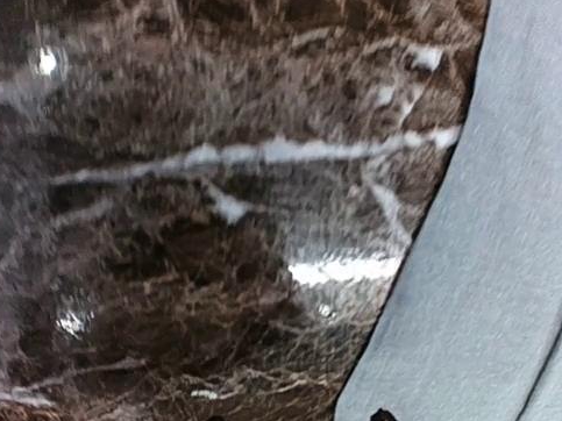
Need depth of point <334, 64> from the camera.
[1] 27 centimeters
[2] 10 centimeters
[3] 16 centimeters

[2] 10 centimeters

For this image, determine the depth of point <43, 7>.
[1] 8 centimeters
[2] 4 centimeters

[1] 8 centimeters

Which one is closer to the lens, point <321, 151> or point <472, 351>, in this image?
[1] point <321, 151>
[2] point <472, 351>

[1] point <321, 151>

i need the depth for point <299, 344>
[1] 12 centimeters
[2] 45 centimeters
[3] 88 centimeters
[4] 23 centimeters

[1] 12 centimeters

